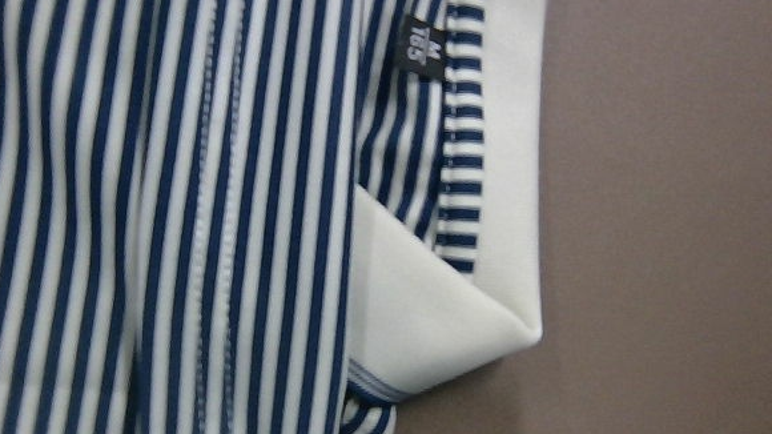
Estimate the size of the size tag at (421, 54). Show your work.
Actual size ≈ 1.4 cm
Edges: (418, 75), (426, 23)
Size in the image = sqrt((426 - 418)^2 + (75 - 23)^2) = 53 px
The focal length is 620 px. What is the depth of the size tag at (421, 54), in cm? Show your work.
Distance = focal length * actual size / size in the image = 620 * 1.4 / 53 = 16.4 cm
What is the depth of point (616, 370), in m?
0.17
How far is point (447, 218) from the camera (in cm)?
15.6
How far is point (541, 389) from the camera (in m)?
0.17
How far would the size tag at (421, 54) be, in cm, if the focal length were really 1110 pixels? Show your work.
Distance = focal length * actual size / size in the image = 1110 * 1.4 / 53 = 29.3 cm
